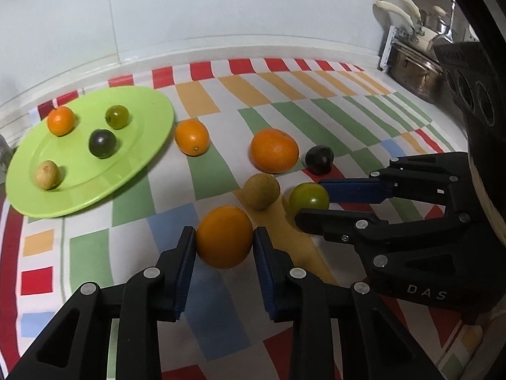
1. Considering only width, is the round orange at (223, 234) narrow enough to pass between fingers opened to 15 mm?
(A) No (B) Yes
(A)
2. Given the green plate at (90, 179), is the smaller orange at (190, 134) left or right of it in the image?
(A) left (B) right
(B)
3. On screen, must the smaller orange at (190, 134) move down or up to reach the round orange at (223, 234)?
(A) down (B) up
(A)
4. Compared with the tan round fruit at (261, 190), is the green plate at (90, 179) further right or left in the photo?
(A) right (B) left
(B)
